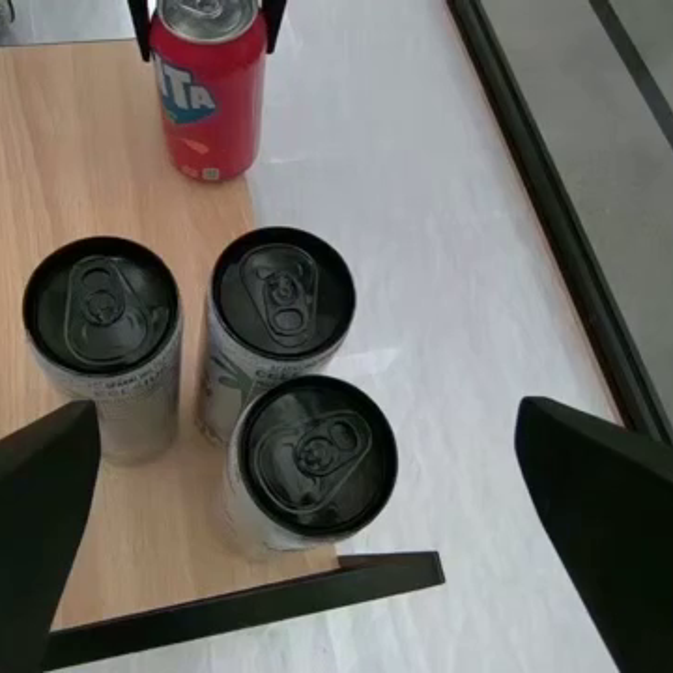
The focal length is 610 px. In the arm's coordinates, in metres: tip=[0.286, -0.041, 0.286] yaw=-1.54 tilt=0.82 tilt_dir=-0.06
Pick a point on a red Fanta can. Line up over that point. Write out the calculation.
Red Fanta can: pixel (210, 85)
Spot straight below the gripper: (253, 527)
Error right in the picture: about -0.022 m
Error up in the picture: about 0.239 m
Picture right, in the arm's axes = (cos(yaw), sin(yaw)) = (cos(-1.54), sin(-1.54)) = (0.031, -1.000)
Picture up, in the arm's axes = (-sin(yaw), cos(yaw)) = (1.000, 0.031)
Move = error right * picture right + error up * picture up = -0.022 * (0.031, -1.000) + 0.239 * (1.000, 0.031) = (0.238, 0.029) m
Goal = tip + move = (0.286, -0.041) + (0.238, 0.029) = (0.524, -0.012) m
Distance to move = sqrt(0.238^2 + 0.029^2) = 0.240 m
Lined up before the move (within 0.02 m)? 0.240 >= 0.02, so no
